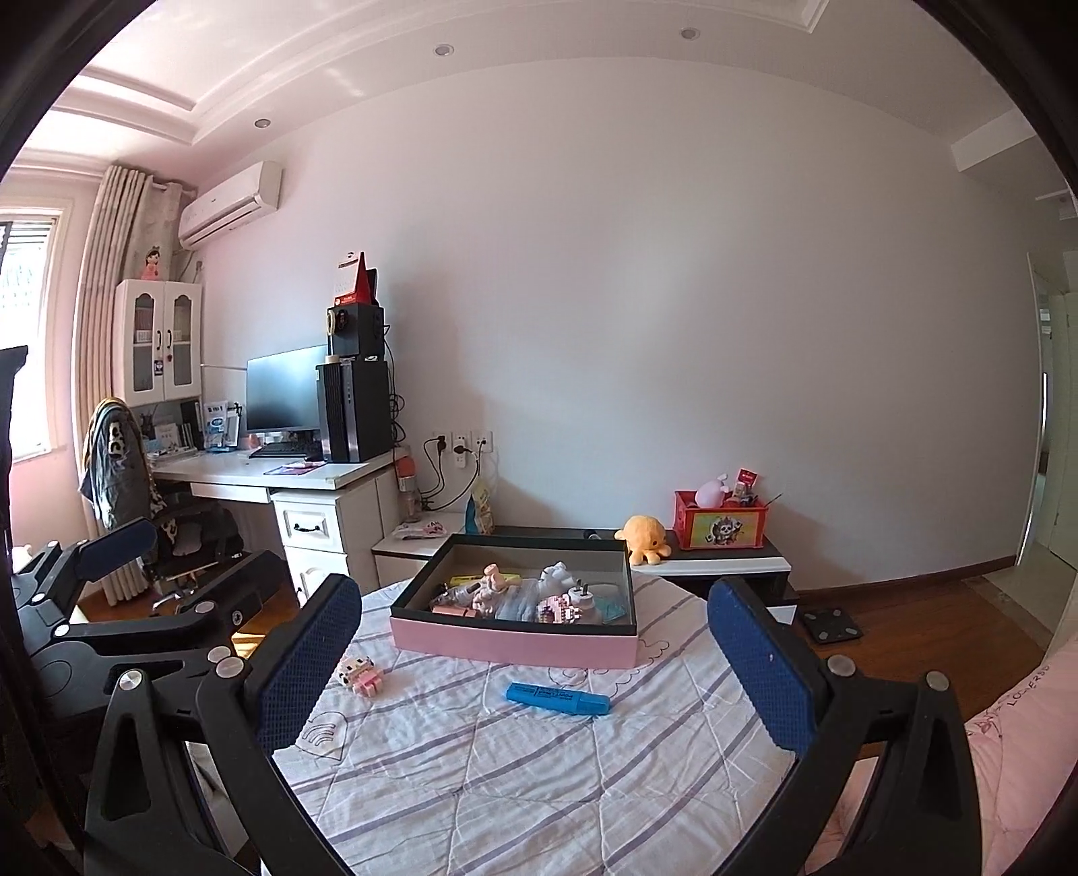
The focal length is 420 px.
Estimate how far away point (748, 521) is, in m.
1.34
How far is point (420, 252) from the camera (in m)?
1.56
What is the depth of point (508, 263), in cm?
151.4
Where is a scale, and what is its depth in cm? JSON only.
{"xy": [833, 622], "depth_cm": 135.2}
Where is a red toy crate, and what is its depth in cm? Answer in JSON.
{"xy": [719, 526], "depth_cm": 136.0}
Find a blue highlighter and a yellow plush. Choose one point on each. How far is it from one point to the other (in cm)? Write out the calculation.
Blue highlighter: pixel (558, 698), depth ≈ 35.3 cm
Yellow plush: pixel (644, 537), depth ≈ 132.8 cm
Offset in the image plane ≈ 35.0 cm
Depth offset = 132.8 − 35.3 = 97.5 cm
Total distance = √(offset in the image plane² + depth offset²) = √(35.0² + 97.5²) = 103.6 cm
